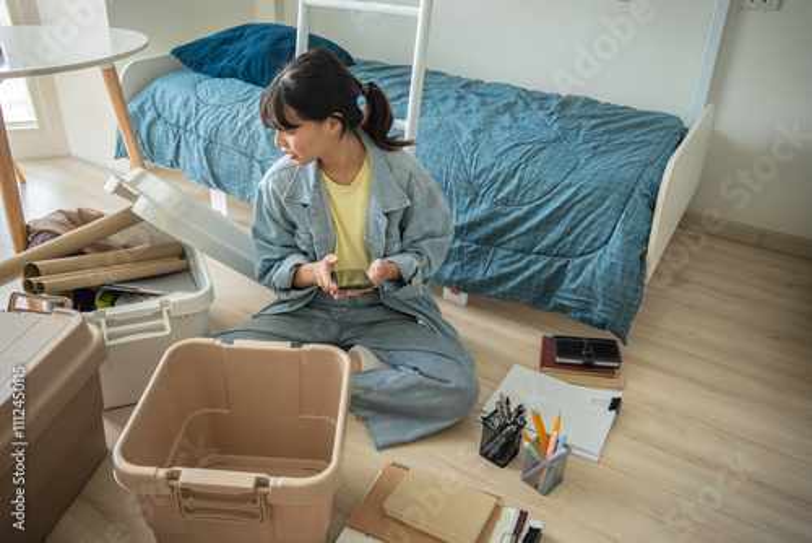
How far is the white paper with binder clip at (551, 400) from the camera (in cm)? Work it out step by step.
Opposite edges: (499, 384), (611, 429)
Actual size: about 28.3 cm
Size in the image = sqrt((611 - 499)^2 + (429 - 384)^2) = 121 px
Focal length: about 660 px
Depth = focal length * actual size / size in the image = 660 * 28.3 / 121 = 154.4 cm
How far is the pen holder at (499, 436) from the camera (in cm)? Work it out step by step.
Opposite edges: (496, 410), (496, 466)
Actual size: about 11.7 cm
Size in the image = 466 - 410 = 56 px
Depth = focal length * actual size / size in the image = 660 * 11.7 / 56 = 137.9 cm
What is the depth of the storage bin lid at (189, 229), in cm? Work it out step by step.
Opposite edges: (111, 178), (255, 262)
Actual size: about 38.3 cm
Size in the image = sqrt((255 - 111)^2 + (262 - 178)^2) = 167 px
Depth = focal length * actual size / size in the image = 660 * 38.3 / 167 = 151.4 cm
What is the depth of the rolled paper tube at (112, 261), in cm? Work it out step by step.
Opposite edges: (23, 270), (183, 247)
Actual size: about 38.3 cm
Size in the image = sqrt((183 - 23)^2 + (270 - 247)^2) = 162 px
Depth = focal length * actual size / size in the image = 660 * 38.3 / 162 = 156.0 cm
